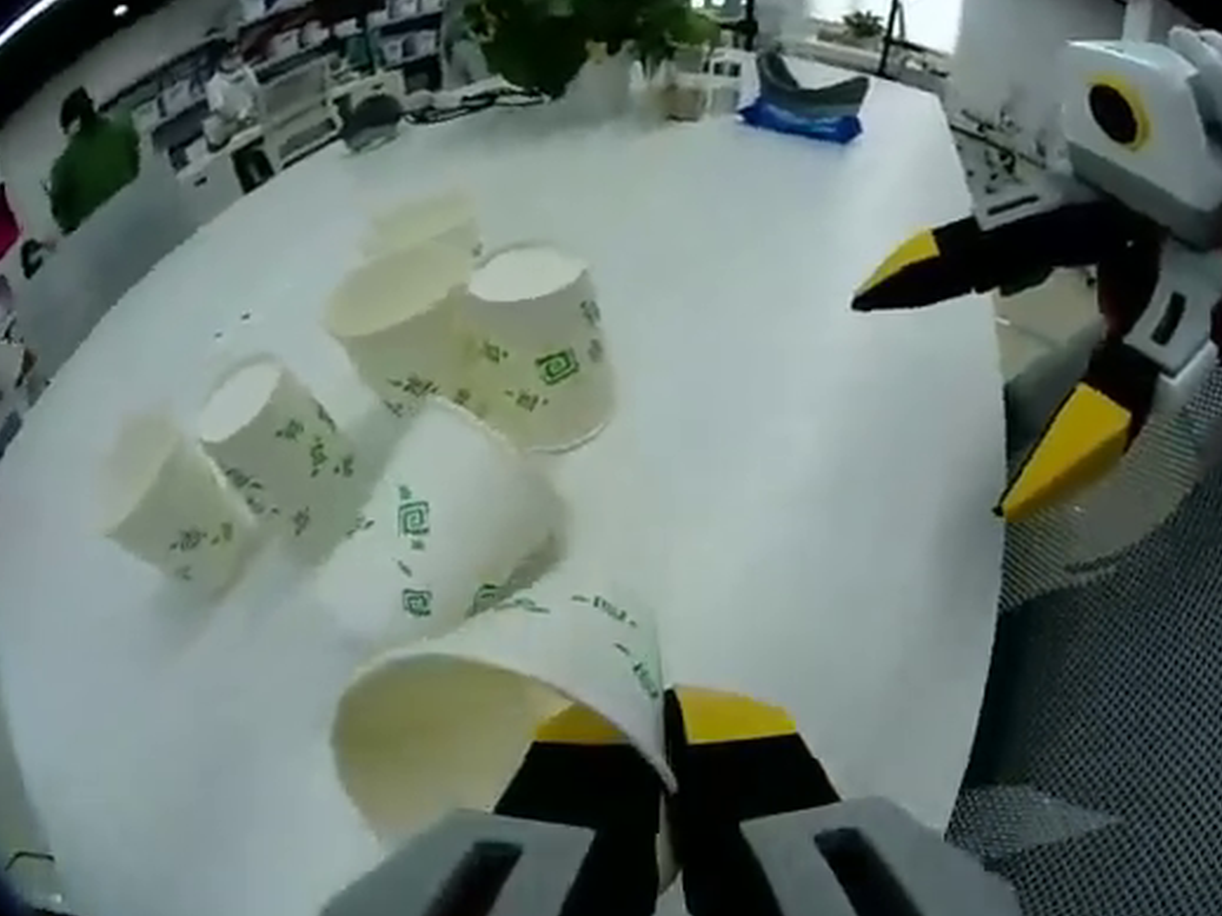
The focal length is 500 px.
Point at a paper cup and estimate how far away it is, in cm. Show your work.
Position in the image: (542, 375)
Edge pixels: (475, 353), (602, 341)
Span in the image = sqrt((602 - 475)^2 + (353 - 341)^2) = 128 px
Physical span ≈ 5.6 cm
Depth = focal length * physical span / span in the image = 500 * 5.6 / 128 = 21.9 cm
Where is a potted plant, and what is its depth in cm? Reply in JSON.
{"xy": [542, 50], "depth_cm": 51.3}
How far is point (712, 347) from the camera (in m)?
0.29
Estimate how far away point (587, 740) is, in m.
0.08
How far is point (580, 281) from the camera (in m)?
0.19
